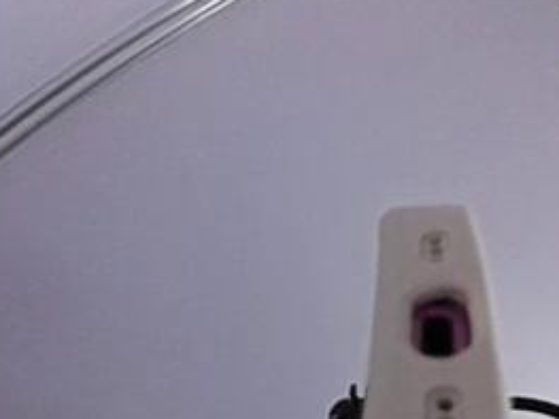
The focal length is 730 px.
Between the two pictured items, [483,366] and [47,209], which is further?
[47,209]

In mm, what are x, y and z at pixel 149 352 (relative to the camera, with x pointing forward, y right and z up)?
(746, -138, -145)

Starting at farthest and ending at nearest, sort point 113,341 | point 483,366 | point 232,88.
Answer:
point 232,88 → point 113,341 → point 483,366

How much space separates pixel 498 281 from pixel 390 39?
30.0cm

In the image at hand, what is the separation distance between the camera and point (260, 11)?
81.3cm

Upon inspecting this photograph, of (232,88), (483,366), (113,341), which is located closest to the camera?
(483,366)

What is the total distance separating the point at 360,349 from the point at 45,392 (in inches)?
13.45

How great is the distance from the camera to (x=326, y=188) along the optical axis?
2.549 ft

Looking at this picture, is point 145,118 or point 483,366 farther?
point 145,118

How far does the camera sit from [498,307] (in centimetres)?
75.7

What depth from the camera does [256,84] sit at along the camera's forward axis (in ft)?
2.615

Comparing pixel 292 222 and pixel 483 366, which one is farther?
pixel 292 222

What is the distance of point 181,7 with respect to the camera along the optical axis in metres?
0.799

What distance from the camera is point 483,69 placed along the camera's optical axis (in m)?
0.804

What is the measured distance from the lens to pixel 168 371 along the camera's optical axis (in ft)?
2.435

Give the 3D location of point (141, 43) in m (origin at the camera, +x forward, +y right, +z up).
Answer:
(0.793, -0.156, 0.185)

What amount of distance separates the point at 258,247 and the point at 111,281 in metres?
0.161

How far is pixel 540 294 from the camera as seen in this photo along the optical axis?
0.759 meters

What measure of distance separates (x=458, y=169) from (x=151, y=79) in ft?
1.158

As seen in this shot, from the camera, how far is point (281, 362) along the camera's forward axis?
2.444ft

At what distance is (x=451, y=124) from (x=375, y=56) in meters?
0.115

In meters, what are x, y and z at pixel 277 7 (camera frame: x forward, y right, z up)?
(0.815, -0.007, 0.231)

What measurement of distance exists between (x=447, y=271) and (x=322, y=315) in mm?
676
